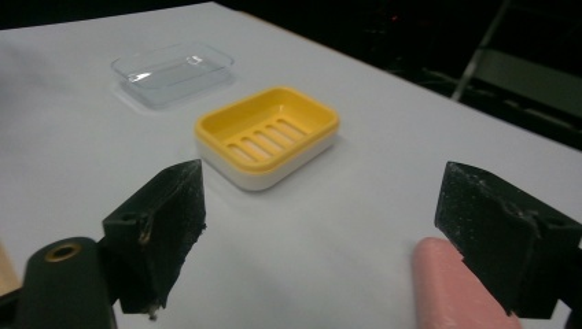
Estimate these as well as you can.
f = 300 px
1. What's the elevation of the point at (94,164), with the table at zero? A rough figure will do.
0 mm
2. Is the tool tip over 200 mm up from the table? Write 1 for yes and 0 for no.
0
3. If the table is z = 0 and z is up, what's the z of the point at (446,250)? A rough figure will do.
29 mm
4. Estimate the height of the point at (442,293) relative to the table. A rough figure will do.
28 mm
